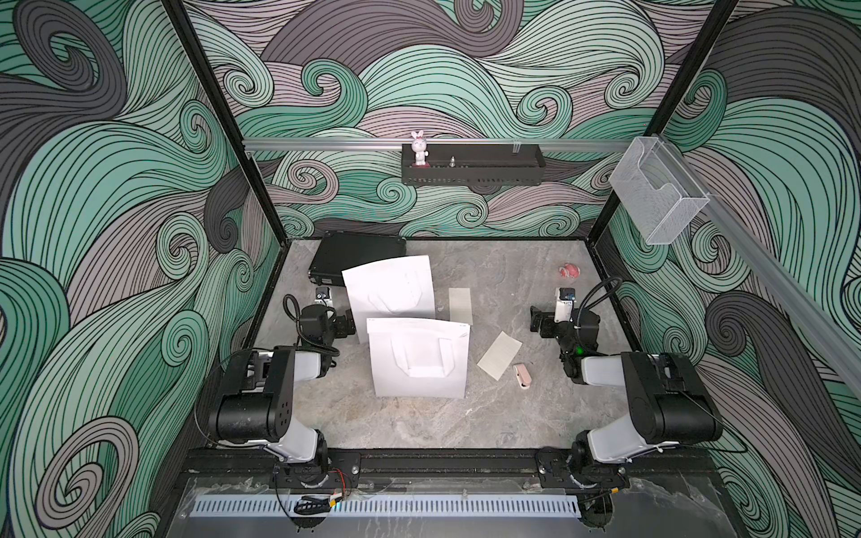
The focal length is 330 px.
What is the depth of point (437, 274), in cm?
113.2
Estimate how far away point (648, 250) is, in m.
0.984
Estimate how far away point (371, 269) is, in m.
0.833
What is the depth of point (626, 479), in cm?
73.3
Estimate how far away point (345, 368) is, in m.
0.911
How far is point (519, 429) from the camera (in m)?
0.813
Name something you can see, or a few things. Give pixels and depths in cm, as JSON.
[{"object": "black base rail", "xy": [668, 469], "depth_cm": 75.6}]
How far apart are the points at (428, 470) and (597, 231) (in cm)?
99.9
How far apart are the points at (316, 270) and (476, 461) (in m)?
0.713
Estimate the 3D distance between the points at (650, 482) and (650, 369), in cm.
42.7
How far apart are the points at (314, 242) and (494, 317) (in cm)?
71.5
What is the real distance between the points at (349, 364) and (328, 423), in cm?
15.9
